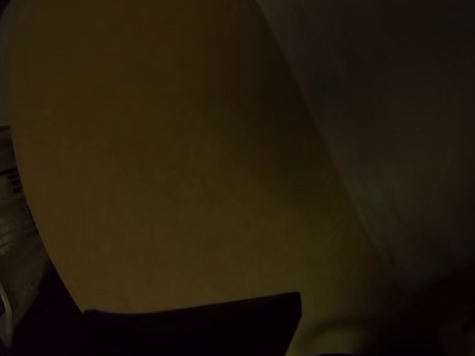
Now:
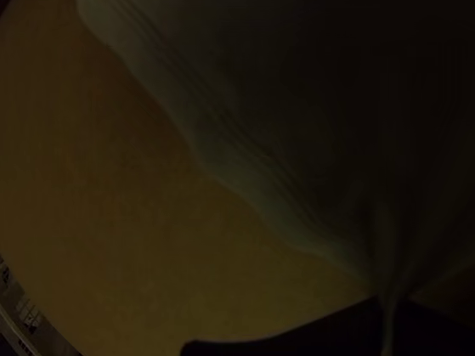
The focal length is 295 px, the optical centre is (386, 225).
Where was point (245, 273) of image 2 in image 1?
[292, 190]
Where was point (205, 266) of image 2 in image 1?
[260, 178]
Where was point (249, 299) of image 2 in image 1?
[283, 216]
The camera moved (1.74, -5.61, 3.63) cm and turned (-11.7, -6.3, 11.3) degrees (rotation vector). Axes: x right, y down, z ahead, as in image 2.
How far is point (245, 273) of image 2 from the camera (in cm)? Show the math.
Match in image 1: (292, 190)
Lens distortion: too large to triangulate
Depth ≈ 10.3 cm
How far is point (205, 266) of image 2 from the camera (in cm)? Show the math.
Match in image 1: (260, 178)
Lens distortion: too large to triangulate
Depth ≈ 9.9 cm
